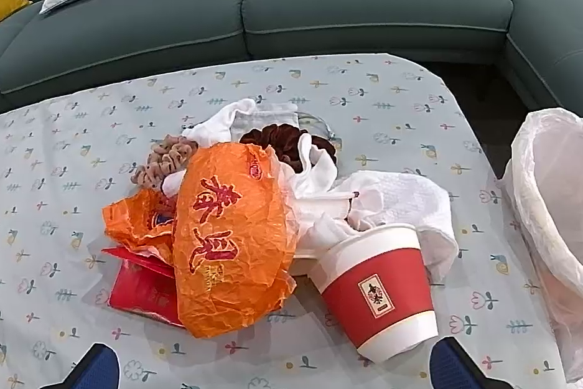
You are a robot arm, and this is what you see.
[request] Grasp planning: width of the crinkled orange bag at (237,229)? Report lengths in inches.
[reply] About 3.3 inches.
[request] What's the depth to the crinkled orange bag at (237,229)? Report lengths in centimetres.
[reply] About 24.4 centimetres.
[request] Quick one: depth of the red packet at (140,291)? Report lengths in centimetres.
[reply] About 29.5 centimetres.
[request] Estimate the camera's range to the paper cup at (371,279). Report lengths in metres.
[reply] About 0.249 metres.
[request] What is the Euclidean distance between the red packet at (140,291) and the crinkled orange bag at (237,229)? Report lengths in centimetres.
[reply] About 11.1 centimetres.
